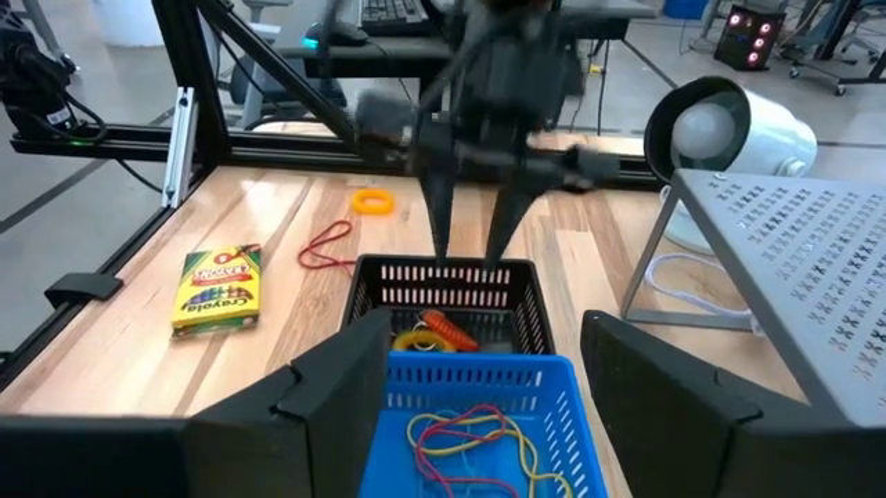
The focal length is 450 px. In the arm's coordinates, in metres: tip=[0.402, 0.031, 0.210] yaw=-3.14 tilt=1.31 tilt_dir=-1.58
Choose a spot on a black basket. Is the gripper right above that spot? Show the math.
Black basket: at (490, 302)
Where the gripper would land: below the image
Offset right in the image ≈ 0.040 m
Offset up in the image ≈ 0.232 m
Image right, in the arm's axes = (cos(yaw), sin(yaw)) = (cos(-3.14), sin(-3.14)) = (-1.000, -0.002)
Image up, in the arm's axes = (-sin(yaw), cos(yaw)) = (0.002, -1.000)
Move = offset right × image right + offset up × image up = 0.040 × (-1.000, -0.002) + 0.232 × (0.002, -1.000) = (-0.040, -0.232) m
Target = tip + move = (0.402, 0.031) + (-0.040, -0.232) = (0.362, -0.201) m
Distance to move = √((-0.040)² + (-0.232)²) = 0.235 m
Lined up (within 0.02 m)? 0.235 ≥ 0.02, so no
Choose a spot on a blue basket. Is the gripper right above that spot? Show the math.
Blue basket: at (438, 381)
Where the gripper would land: below the image
Offset right in the image ≈ -0.007 m
Offset up in the image ≈ 0.128 m
Image right, in the arm's axes = (cos(yaw), sin(yaw)) = (cos(-3.14), sin(-3.14)) = (-1.000, -0.002)
Image up, in the arm's axes = (-sin(yaw), cos(yaw)) = (0.002, -1.000)
Move = offset right × image right + offset up × image up = -0.007 × (-1.000, -0.002) + 0.128 × (0.002, -1.000) = (0.007, -0.128) m
Target = tip + move = (0.402, 0.031) + (0.007, -0.128) = (0.409, -0.097) m
Distance to move = √(0.007² + (-0.128)²) = 0.128 m
Lined up (within 0.02 m)? 0.128 ≥ 0.02, so no
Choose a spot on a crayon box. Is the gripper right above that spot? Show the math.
Crayon box: at (219, 284)
Where the gripper would land: below the image
Offset right in the image ≈ -0.215 m
Offset up in the image ≈ 0.243 m
Image right, in the arm's axes = (cos(yaw), sin(yaw)) = (cos(-3.14), sin(-3.14)) = (-1.000, -0.002)
Image up, in the arm's axes = (-sin(yaw), cos(yaw)) = (0.002, -1.000)
Move = offset right × image right + offset up × image up = -0.215 × (-1.000, -0.002) + 0.243 × (0.002, -1.000) = (0.215, -0.243) m
Target = tip + move = (0.402, 0.031) + (0.215, -0.243) = (0.617, -0.212) m
Distance to move = √(0.215² + (-0.243)²) = 0.324 m
Lined up (within 0.02 m)? 0.324 ≥ 0.02, so no
